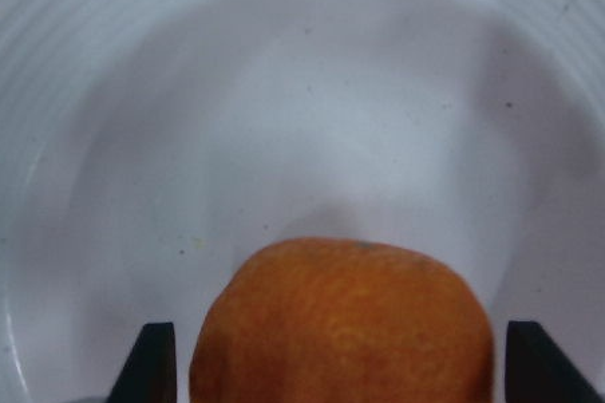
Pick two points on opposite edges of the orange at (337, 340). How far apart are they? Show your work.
Actual size ≈ 6.5 cm
Opposite edges: (198, 340), (491, 340)
Size in the image = 491 - 198 = 293 px
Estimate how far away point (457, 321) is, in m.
0.131
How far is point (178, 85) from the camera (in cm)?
15.8
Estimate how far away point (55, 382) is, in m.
0.161
